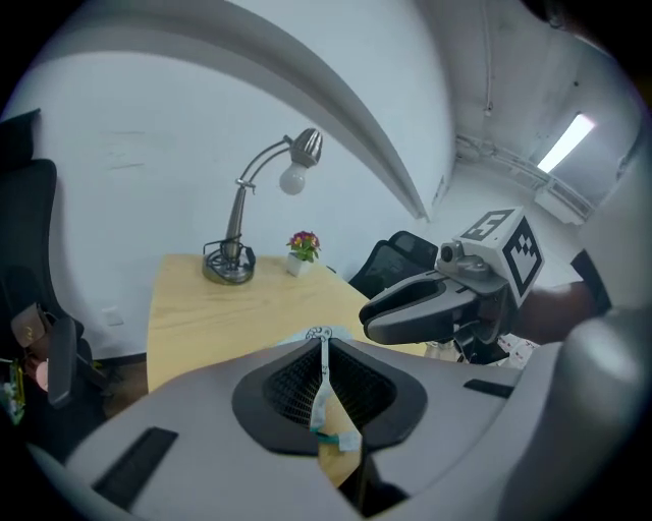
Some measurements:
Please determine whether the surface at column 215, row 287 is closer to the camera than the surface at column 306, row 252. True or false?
true
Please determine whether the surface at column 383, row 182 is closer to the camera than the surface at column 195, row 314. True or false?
false
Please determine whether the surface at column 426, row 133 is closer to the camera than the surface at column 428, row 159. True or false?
true
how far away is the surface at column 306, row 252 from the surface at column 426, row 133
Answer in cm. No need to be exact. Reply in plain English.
distance from the surface at column 426, row 133 to the surface at column 306, row 252 is roughly 161 cm
